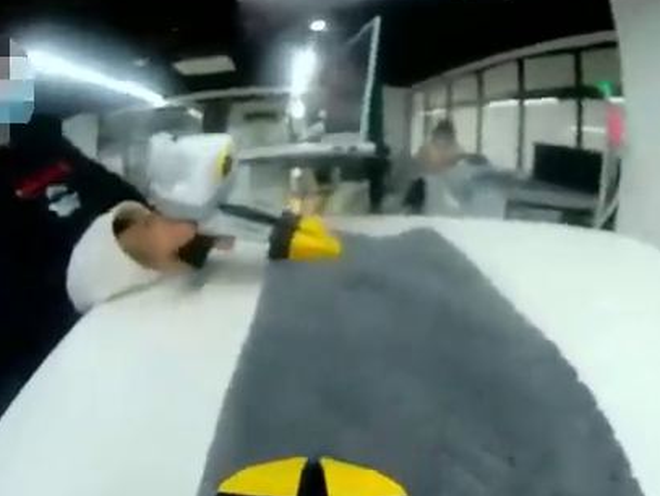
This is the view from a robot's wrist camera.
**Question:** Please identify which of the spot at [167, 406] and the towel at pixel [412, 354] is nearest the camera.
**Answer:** The spot at [167, 406].

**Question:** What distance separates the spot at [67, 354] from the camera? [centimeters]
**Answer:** 19.3 cm.

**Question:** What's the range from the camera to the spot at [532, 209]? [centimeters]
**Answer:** 204.0 cm.

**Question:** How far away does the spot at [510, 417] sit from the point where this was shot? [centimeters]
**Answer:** 13.7 cm.

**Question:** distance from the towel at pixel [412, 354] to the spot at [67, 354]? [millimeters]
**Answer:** 245 mm.

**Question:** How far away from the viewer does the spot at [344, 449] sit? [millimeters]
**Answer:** 121 mm.

